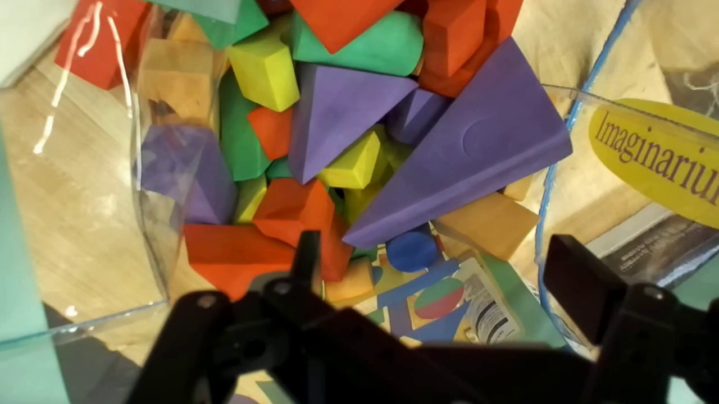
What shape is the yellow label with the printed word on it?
An oval
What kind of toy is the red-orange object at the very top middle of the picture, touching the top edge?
Block
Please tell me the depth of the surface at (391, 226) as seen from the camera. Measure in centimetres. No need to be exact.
Roughly 27 centimeters
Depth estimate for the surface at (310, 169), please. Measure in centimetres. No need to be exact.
Roughly 26 centimeters
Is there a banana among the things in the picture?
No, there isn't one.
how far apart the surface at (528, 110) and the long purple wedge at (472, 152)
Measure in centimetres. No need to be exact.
Roughly 4 centimeters
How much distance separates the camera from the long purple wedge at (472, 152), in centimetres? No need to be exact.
Roughly 24 centimeters
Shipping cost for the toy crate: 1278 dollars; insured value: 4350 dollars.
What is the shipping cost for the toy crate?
The shipping cost for the toy crate is 1278 dollars.
